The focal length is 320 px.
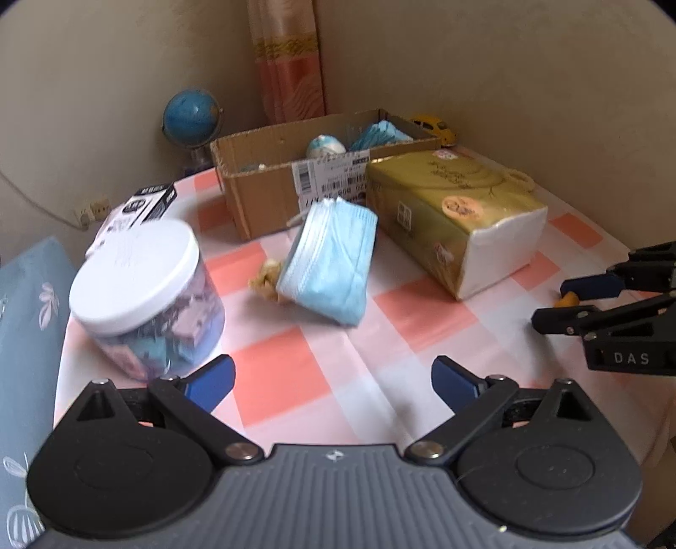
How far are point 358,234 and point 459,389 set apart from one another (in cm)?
13.1

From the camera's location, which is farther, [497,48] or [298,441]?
[497,48]

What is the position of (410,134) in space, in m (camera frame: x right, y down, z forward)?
(0.090, -0.178, 0.338)

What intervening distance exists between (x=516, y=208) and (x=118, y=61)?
4.195 ft

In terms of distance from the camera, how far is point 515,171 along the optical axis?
344 mm

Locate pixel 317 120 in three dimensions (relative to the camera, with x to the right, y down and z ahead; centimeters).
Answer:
(-2.2, -20.6, 36.1)

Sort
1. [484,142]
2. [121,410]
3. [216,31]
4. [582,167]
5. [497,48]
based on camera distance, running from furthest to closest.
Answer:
[216,31]
[484,142]
[497,48]
[582,167]
[121,410]

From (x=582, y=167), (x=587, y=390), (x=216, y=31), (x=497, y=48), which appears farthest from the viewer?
(x=216, y=31)

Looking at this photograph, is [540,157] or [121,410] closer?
[121,410]

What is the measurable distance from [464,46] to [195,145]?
3.004 feet

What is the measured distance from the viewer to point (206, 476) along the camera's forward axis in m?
0.049

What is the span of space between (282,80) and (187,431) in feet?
2.938

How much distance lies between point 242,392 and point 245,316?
6.3cm

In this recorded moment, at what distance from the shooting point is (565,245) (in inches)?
9.85

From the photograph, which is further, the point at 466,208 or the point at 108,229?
the point at 108,229

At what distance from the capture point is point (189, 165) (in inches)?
39.41

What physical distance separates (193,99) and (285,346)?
999mm

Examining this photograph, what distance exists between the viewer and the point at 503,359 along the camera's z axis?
0.176m

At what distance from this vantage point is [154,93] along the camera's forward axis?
0.865 metres

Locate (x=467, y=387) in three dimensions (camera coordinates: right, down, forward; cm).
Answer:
(4.7, 3.7, 10.1)

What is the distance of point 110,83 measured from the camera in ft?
2.451

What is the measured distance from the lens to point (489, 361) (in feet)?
0.580

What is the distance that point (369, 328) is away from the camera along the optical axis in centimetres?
20.6
